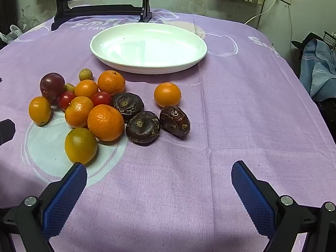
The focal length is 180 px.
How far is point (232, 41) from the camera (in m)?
0.463
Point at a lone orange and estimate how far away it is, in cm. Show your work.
Position in the image: (167, 95)
Edge pixels: (153, 96), (181, 92)
Size in pixels = √((181 − 153)² + (96 − 92)²) = 28 px
Real size ≈ 4.0 cm
Distance = focal length × real size ÷ size in pixels = 180 × 4.0 ÷ 28 = 25.7 cm
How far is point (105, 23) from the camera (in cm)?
53.0
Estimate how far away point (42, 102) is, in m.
0.217
